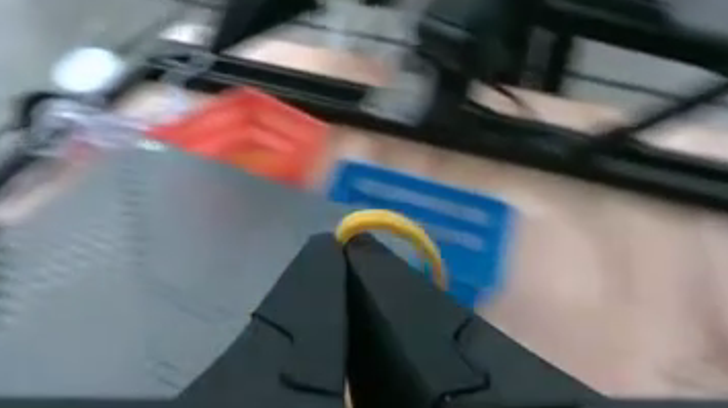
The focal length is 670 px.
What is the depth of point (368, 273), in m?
0.088
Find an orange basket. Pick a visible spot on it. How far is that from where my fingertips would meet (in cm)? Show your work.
Where the fingertips would meet: pixel (344, 257), depth ≈ 11.0 cm
Orange basket: pixel (247, 132), depth ≈ 70.9 cm
Ahead = object depth − fingertip depth = 70.9 − 11.0 = 59.9 cm
Right of the fingertips ≈ -4.8 cm
Down from the fingertips ≈ -2.9 cm
Straight-line distance = √(ahead² + right² + down²) = √(59.9² + (-4.8)² + (-2.9)²) = 60.2 cm
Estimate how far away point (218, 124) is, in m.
0.682
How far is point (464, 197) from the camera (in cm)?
55.4
